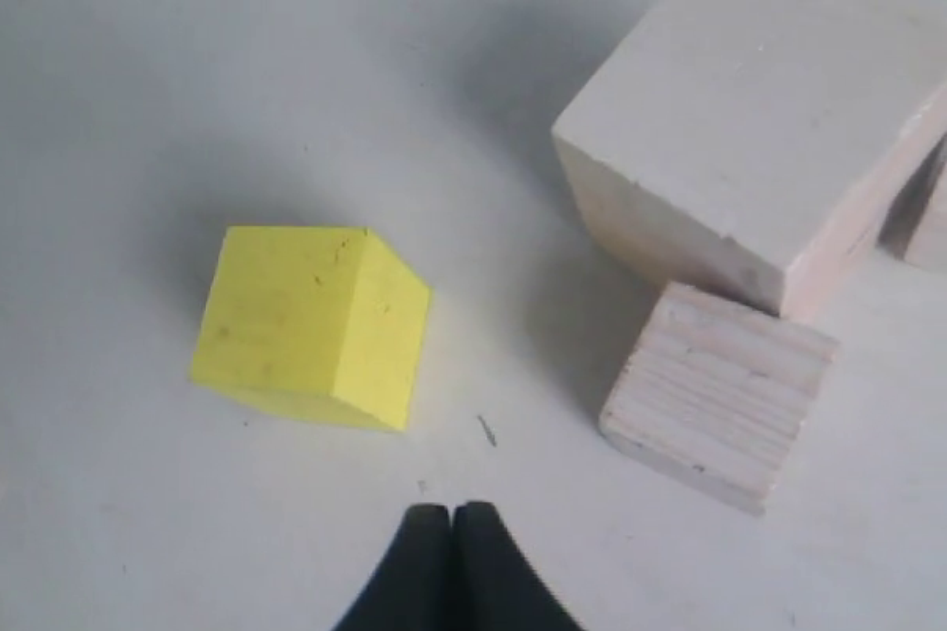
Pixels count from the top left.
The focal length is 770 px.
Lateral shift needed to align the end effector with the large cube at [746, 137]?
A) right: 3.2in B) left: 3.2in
A)
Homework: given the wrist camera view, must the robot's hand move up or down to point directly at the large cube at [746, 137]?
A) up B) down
A)
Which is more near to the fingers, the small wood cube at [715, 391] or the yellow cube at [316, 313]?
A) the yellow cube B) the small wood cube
B)
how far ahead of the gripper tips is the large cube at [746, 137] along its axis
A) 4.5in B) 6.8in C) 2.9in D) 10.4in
A)
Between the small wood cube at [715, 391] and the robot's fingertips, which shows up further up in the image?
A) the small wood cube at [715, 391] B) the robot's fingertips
A)
